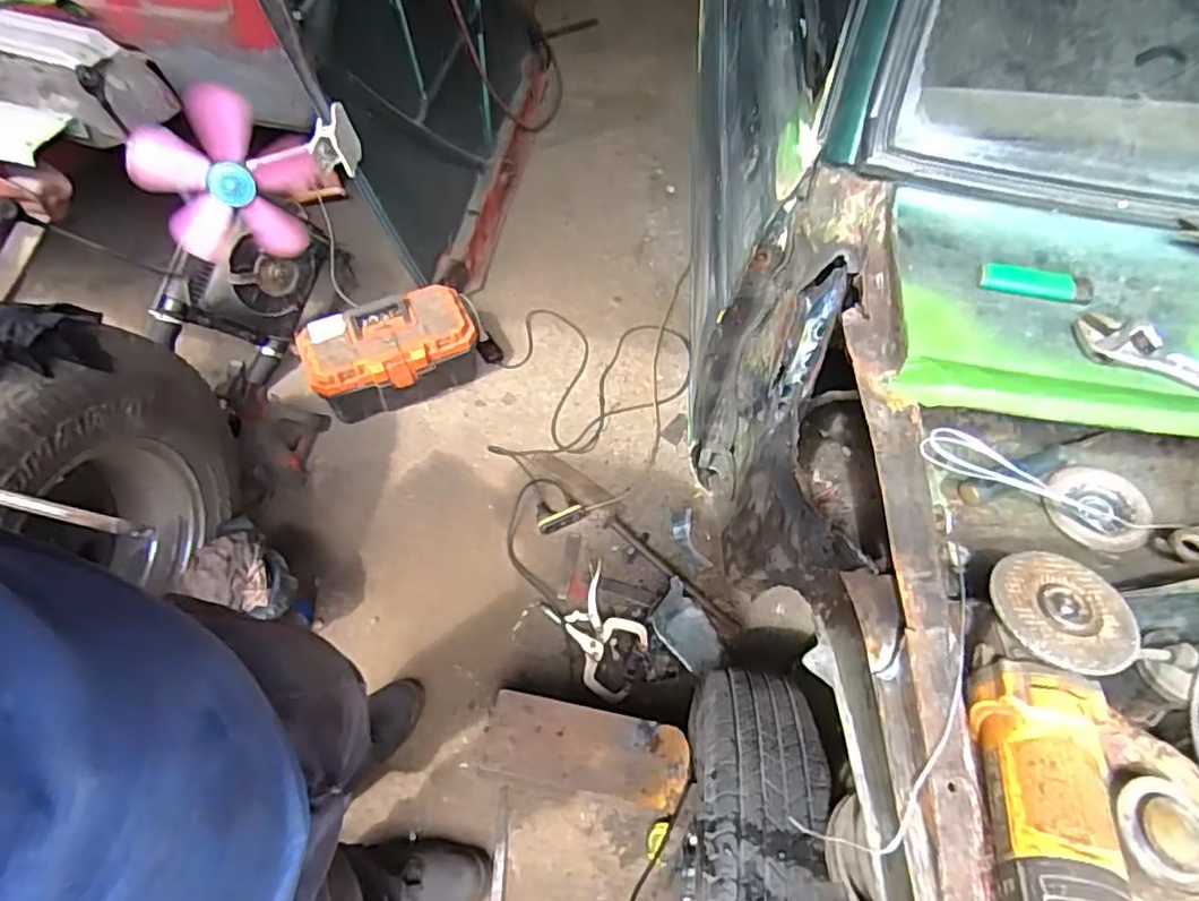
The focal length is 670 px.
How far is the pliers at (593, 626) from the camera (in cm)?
138.7
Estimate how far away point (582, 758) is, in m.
1.052
